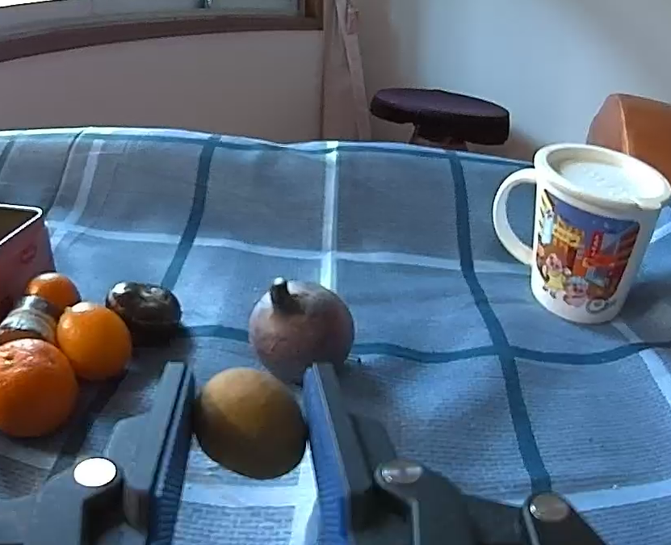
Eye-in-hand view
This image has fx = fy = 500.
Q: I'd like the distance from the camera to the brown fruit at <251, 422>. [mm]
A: 105
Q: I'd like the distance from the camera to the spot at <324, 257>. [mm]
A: 351
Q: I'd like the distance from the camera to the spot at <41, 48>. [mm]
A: 1087
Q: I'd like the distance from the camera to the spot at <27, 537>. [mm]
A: 55
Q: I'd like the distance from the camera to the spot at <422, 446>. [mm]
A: 208
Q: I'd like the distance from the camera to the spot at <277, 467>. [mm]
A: 108
